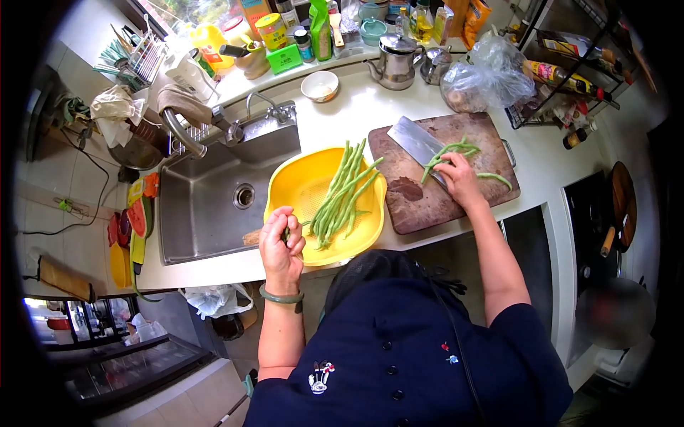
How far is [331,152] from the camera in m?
0.61

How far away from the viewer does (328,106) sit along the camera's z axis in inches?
24.82

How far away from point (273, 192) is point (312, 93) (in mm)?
330

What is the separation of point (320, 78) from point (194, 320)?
1.91 metres

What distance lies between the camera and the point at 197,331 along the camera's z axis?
4.183 feet

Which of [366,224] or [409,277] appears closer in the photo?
[409,277]

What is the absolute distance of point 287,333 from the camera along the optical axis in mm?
302

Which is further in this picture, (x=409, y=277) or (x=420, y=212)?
(x=420, y=212)

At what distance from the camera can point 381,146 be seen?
21.46 inches

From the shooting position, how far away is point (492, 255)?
339 mm

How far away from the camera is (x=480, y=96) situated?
1.692 ft

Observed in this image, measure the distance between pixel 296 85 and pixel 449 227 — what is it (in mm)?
634

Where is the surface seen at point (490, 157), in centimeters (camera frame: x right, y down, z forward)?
(39.8, -13.6, 51.5)

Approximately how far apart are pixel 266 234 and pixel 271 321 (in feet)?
0.48

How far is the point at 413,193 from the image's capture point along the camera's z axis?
0.52m

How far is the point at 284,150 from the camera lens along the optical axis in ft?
2.96

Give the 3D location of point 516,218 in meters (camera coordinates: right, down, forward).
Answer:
(0.767, 0.061, 0.791)

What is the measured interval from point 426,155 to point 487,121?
0.840 ft

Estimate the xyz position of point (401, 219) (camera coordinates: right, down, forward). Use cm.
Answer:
(12.4, 3.3, 51.2)

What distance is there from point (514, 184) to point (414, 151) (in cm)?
31.4
